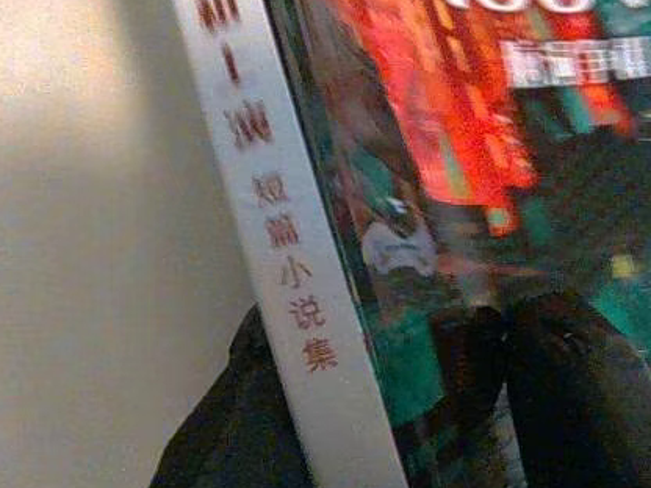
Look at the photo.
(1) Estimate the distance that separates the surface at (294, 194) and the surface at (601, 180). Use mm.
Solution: approx. 64 mm
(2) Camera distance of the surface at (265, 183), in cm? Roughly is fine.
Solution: approx. 7 cm
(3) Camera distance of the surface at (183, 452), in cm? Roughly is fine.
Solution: approx. 6 cm
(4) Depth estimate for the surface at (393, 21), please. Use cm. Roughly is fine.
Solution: approx. 9 cm
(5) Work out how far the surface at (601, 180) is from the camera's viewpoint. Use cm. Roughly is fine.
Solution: approx. 11 cm
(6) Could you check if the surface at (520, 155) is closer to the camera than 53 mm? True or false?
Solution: false
